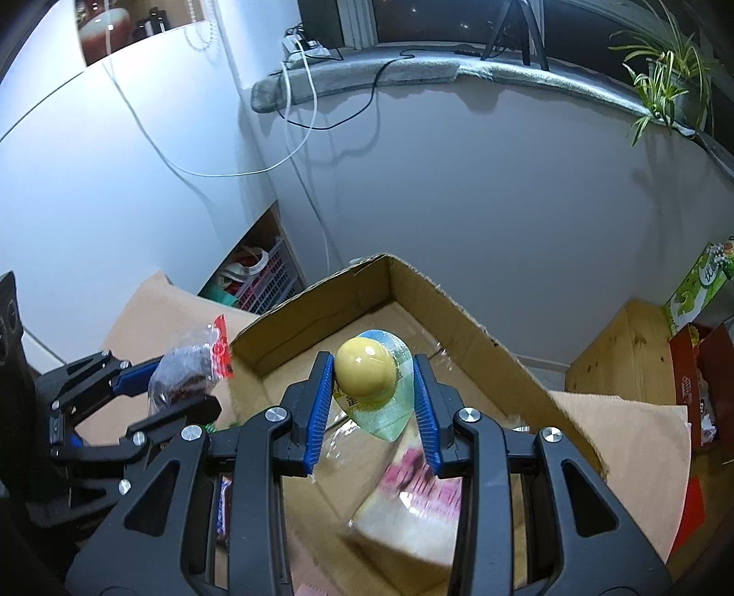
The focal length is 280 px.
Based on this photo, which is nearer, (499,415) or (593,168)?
(499,415)

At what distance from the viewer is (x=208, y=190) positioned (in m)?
0.496

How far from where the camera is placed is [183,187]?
43.2 cm

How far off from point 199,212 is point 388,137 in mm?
403

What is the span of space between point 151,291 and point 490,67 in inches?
25.19

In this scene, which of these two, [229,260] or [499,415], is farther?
[229,260]

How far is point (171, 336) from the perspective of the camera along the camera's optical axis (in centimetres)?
29.6

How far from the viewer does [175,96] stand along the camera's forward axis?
13.09 inches

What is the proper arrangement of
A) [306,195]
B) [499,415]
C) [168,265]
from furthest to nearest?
[306,195], [168,265], [499,415]

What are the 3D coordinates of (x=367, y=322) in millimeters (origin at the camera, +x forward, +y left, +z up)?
(272, 2, -32)

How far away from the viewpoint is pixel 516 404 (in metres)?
0.176

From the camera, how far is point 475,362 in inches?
8.12

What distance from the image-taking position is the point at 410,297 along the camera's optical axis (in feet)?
0.828

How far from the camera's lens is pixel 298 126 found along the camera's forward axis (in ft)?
1.688

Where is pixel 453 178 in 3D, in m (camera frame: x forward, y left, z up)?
(0.490, -0.160, 0.211)

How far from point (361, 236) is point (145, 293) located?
510mm

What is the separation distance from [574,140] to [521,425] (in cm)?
44.7
